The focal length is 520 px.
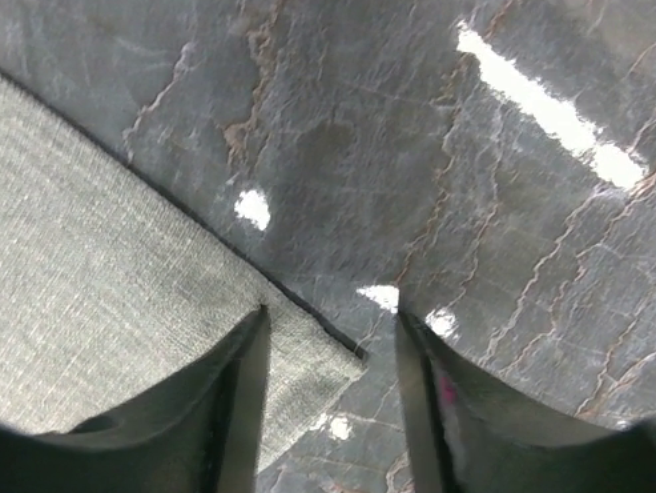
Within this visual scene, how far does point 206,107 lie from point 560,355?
0.397 ft

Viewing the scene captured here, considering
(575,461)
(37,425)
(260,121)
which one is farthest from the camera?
(37,425)

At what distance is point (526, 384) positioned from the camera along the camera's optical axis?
15.8 centimetres

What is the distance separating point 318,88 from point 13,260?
105 mm

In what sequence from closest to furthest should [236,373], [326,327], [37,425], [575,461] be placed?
[575,461] → [236,373] → [326,327] → [37,425]

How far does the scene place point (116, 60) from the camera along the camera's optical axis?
12.6cm

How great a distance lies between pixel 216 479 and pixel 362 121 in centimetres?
8.5

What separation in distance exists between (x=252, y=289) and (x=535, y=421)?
9.6cm

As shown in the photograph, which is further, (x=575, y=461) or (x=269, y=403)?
(x=269, y=403)

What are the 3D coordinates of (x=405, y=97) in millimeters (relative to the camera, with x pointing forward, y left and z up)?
(123, -18, 35)

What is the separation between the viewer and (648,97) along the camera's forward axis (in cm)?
11.7

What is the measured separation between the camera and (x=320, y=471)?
184mm

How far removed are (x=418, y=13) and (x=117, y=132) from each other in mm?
79

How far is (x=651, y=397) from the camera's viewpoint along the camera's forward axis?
6.14 inches

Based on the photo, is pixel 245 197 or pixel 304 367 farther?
pixel 304 367

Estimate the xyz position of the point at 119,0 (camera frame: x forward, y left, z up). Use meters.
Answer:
(0.119, 0.048, 0.056)

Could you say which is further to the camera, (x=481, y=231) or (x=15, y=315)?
(x=15, y=315)

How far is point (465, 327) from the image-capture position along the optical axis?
0.15 meters

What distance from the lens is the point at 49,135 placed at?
0.446ft

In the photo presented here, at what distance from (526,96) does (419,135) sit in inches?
1.02

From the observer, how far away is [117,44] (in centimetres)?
12.4

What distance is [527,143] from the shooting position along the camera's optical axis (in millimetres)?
125

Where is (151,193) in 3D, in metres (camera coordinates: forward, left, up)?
(0.141, 0.048, 0.014)
